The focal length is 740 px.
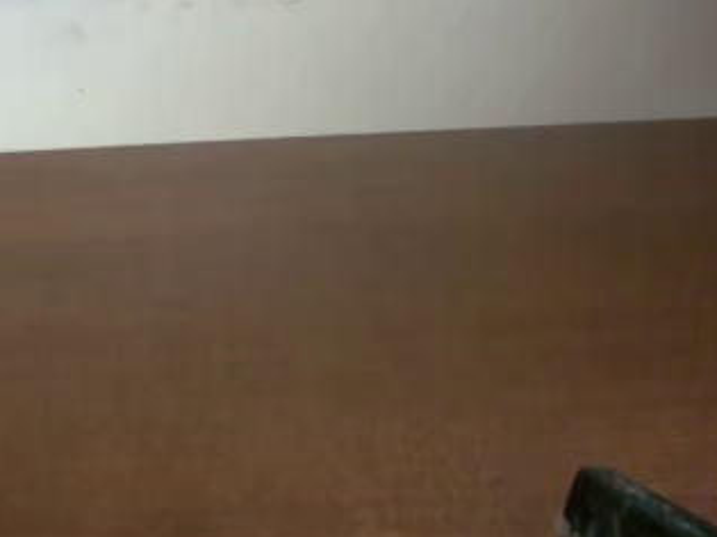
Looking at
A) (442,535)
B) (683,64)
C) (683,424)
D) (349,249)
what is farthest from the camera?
(683,64)

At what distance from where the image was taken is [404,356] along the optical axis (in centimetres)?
39.1

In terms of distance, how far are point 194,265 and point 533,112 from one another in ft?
1.139

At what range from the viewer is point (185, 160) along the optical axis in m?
0.580

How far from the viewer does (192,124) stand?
60.1cm

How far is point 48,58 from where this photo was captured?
54.5 cm

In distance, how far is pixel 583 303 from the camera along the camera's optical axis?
1.444 feet

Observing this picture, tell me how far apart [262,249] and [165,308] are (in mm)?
84

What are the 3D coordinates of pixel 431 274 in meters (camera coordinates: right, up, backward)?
(0.041, -0.003, -0.458)

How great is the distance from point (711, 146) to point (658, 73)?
7.4cm

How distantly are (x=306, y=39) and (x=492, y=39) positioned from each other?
150mm

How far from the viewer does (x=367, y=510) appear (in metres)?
0.306

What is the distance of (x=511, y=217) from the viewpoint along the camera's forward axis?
52.2cm

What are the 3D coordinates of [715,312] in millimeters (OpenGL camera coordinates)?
(188, -23, -442)

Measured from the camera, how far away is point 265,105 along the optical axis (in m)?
0.606

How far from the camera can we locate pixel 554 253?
1.589ft

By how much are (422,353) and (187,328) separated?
0.124 m

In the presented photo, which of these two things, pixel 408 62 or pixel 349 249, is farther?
pixel 408 62

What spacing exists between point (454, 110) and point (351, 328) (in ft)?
0.982

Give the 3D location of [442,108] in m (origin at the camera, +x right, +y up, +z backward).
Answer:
(0.068, 0.134, -0.638)

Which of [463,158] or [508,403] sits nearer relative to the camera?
[508,403]

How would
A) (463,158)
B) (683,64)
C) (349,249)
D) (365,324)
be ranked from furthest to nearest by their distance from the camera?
(683,64), (463,158), (349,249), (365,324)

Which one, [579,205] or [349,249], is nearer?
[349,249]
